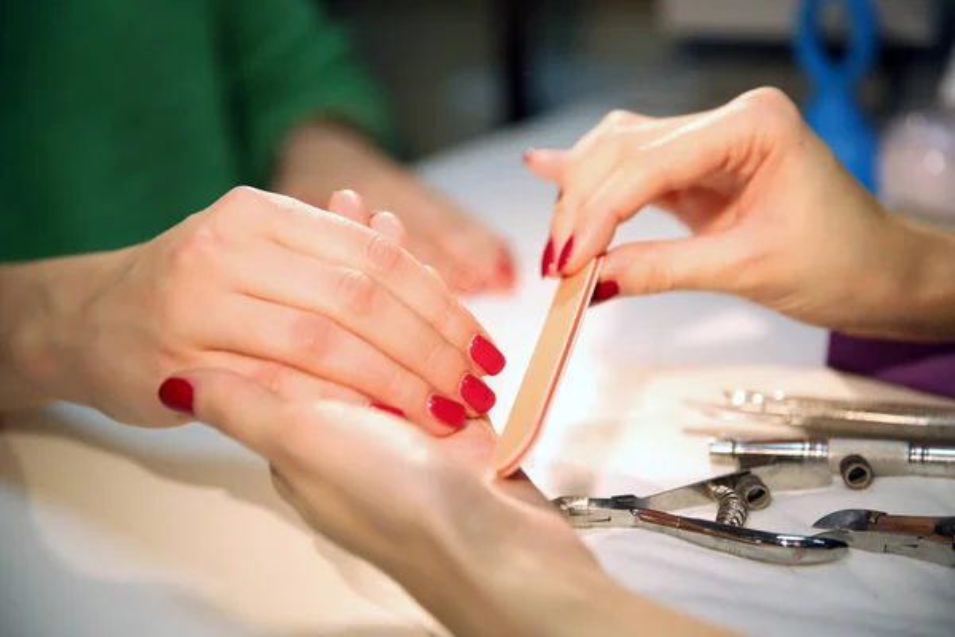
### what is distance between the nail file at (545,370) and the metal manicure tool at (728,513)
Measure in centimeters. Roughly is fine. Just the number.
8

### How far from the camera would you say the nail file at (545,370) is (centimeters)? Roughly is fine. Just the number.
48

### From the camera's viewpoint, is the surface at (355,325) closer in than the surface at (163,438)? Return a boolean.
true

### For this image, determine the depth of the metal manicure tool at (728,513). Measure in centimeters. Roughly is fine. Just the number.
49

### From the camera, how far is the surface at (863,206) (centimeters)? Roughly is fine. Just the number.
54

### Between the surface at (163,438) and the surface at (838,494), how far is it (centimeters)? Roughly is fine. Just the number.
27

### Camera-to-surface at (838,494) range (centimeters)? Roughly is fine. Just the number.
50

